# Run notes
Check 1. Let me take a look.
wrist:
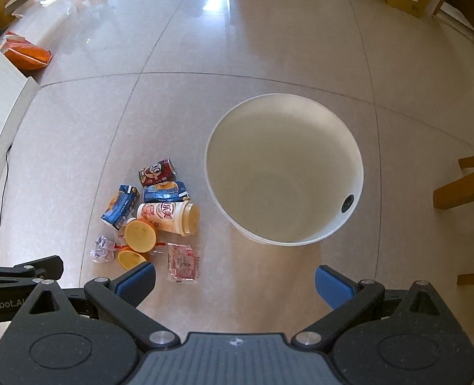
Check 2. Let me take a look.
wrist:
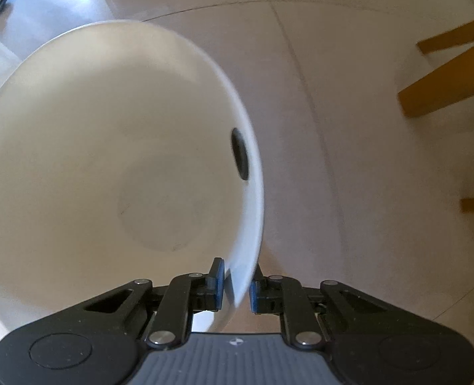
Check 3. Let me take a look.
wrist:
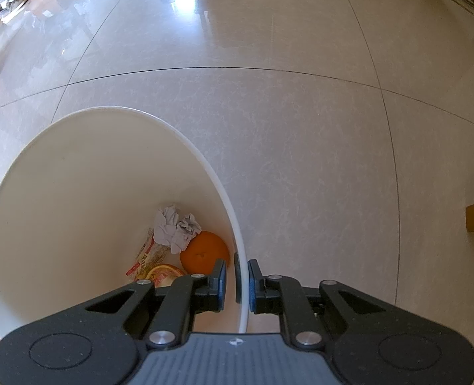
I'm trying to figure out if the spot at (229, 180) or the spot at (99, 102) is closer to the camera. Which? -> The spot at (229, 180)
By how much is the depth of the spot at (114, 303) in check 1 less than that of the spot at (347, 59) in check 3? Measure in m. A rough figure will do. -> 0.39 metres
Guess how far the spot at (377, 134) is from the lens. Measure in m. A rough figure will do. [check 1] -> 0.61 metres
